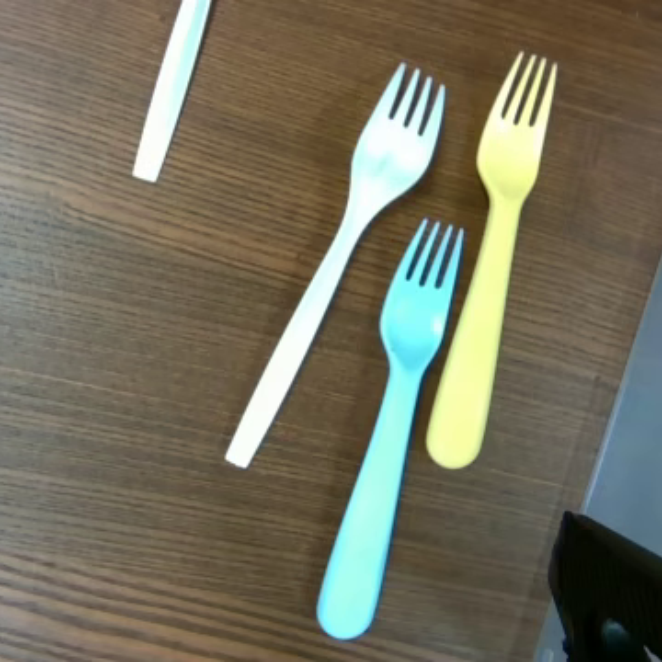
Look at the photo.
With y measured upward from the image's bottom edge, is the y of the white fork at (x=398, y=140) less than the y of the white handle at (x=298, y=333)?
no
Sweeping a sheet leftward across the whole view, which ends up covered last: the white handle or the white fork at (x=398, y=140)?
the white handle
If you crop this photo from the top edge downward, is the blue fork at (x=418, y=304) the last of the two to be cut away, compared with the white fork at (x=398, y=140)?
yes
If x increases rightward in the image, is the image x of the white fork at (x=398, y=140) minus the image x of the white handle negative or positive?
positive
